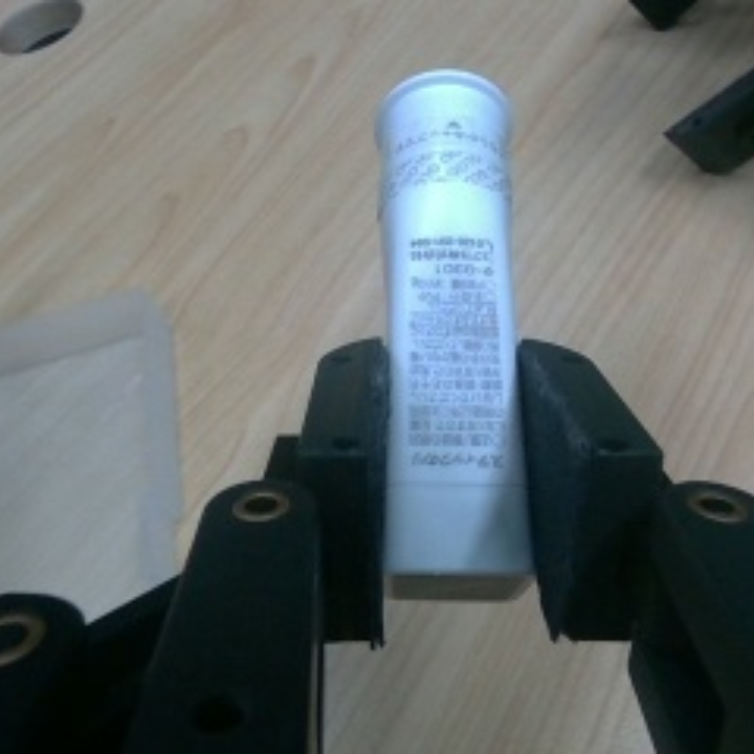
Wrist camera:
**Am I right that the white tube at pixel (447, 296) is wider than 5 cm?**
No

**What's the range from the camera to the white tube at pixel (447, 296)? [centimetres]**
10.4 cm

